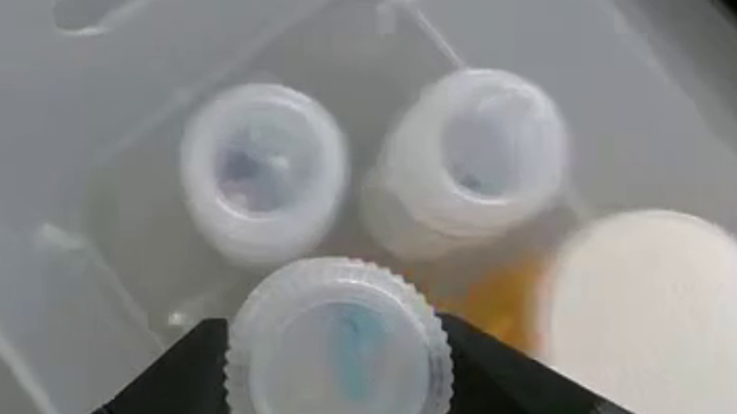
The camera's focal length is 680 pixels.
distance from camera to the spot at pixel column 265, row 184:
13 centimeters.
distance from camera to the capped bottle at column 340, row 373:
9 centimeters.
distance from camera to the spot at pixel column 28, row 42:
19 centimeters.
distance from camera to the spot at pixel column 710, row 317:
13 centimeters.
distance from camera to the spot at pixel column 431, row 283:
19 centimeters.
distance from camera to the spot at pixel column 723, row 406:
13 centimeters.
